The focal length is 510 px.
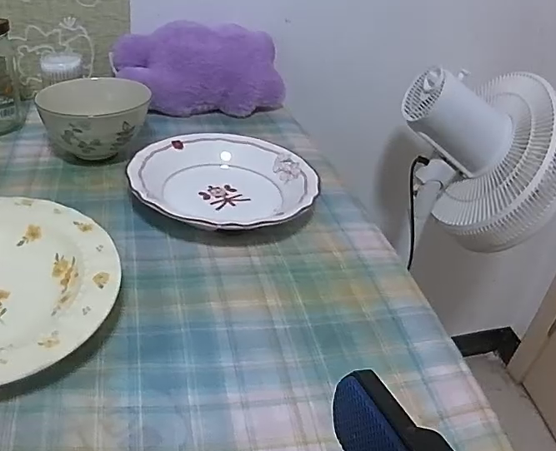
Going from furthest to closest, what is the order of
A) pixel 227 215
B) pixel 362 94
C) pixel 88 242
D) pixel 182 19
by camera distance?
pixel 362 94 > pixel 182 19 > pixel 227 215 > pixel 88 242

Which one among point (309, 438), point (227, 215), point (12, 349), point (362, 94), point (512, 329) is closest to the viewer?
point (12, 349)

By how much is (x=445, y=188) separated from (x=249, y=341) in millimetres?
529

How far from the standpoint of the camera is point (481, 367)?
1.361m

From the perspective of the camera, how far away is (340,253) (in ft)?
1.457

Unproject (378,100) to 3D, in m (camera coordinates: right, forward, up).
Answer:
(0.178, 0.846, 0.207)

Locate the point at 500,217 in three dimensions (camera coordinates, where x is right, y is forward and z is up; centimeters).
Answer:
(31.3, 66.6, 1.1)

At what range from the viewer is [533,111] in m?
0.676

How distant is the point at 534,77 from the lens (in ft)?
2.304

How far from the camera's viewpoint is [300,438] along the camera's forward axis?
0.924ft

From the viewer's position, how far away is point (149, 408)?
0.923 ft

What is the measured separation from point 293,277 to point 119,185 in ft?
0.661

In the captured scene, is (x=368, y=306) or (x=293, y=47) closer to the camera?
(x=368, y=306)

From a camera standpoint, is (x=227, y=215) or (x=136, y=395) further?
(x=227, y=215)

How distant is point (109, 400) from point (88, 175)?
0.285m

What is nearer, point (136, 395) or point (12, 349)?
point (12, 349)

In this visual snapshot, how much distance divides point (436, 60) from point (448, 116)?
21.8 cm

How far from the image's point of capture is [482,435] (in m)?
0.297

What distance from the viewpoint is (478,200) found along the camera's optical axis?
0.711 m

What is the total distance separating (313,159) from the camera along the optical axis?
1.941 feet

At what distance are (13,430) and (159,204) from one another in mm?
219

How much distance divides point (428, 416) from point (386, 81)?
0.637m

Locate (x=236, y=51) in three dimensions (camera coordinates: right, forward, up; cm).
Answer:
(-4.7, 64.9, 22.8)
